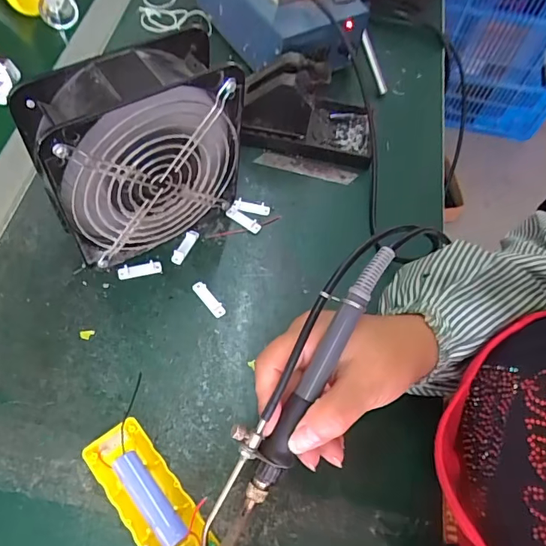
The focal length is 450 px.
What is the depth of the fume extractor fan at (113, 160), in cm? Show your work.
Edge pixels: (35, 170), (244, 75)
True size ≈ 18.0 cm
Size in pixels = √((244 - 35)² + (170 - 75)²) = 230 px
Distance = focal length × true size / size in pixels = 450 × 18.0 / 230 = 35.2 cm
